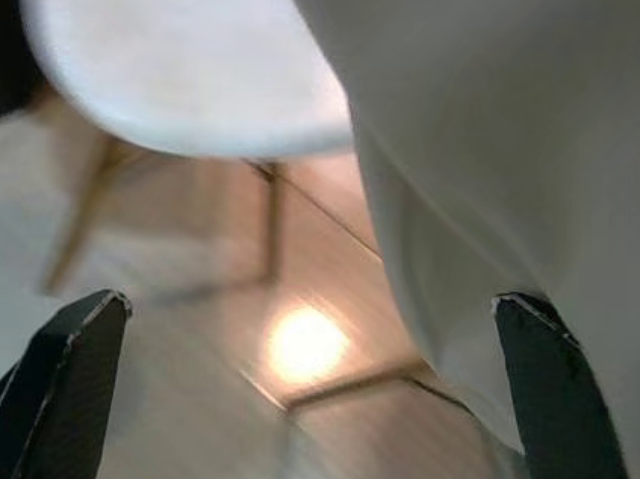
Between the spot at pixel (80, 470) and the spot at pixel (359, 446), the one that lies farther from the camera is the spot at pixel (359, 446).
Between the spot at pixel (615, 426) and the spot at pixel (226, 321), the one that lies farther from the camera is the spot at pixel (226, 321).
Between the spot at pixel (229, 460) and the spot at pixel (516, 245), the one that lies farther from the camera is the spot at pixel (229, 460).
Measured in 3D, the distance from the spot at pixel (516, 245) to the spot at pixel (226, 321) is 0.780 metres.
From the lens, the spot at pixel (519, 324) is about 0.087 metres away.
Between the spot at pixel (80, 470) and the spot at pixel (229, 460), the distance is 0.780 metres.
